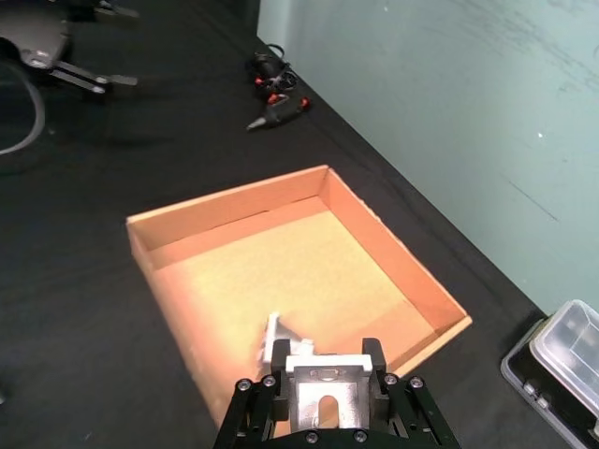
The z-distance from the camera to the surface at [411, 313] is 34cm.
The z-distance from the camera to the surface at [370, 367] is 14cm.
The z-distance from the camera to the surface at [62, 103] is 40cm.
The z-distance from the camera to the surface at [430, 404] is 13cm.
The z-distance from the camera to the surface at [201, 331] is 27cm.
